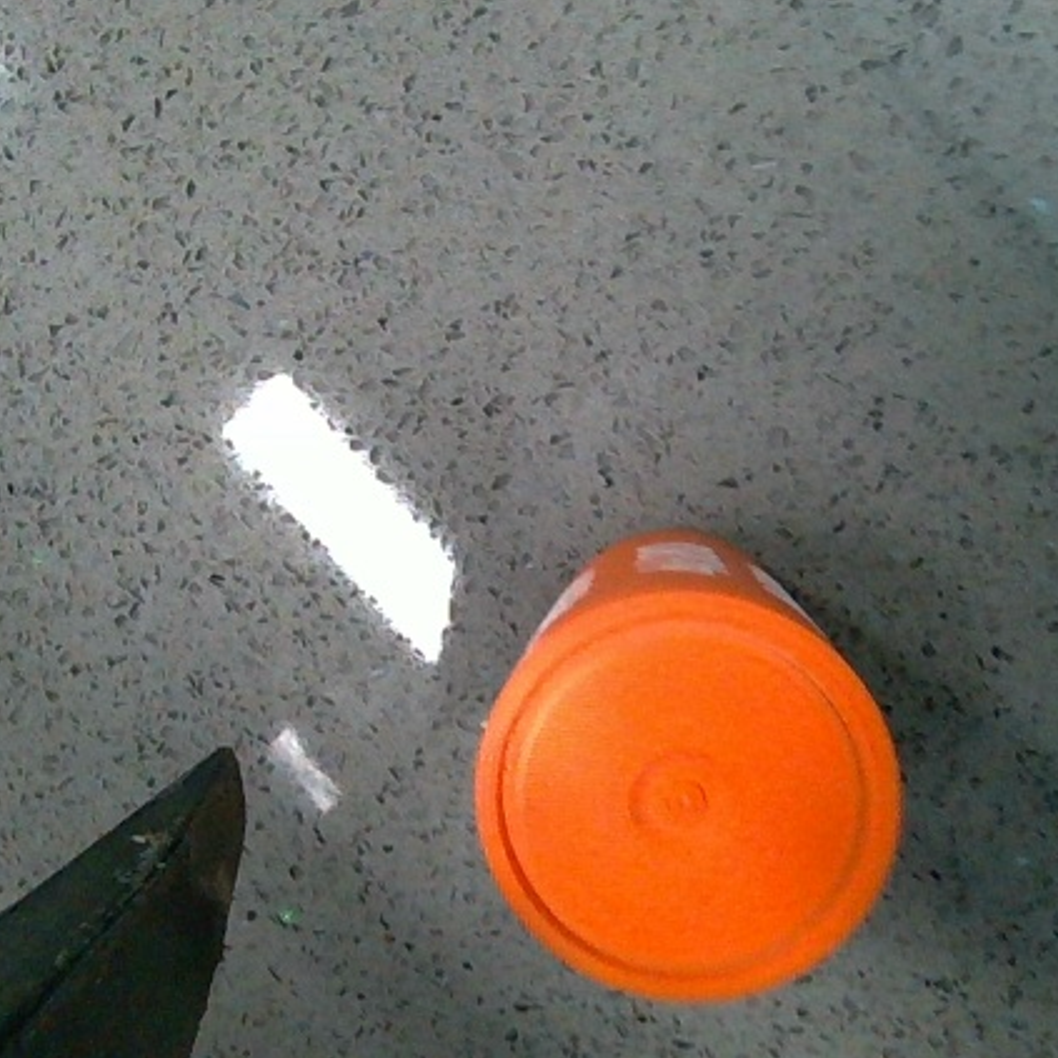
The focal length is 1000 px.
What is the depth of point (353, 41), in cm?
18.0
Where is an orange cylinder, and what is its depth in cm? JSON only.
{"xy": [689, 791], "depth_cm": 10.5}
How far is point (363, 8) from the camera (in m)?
0.180
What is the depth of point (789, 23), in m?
0.173
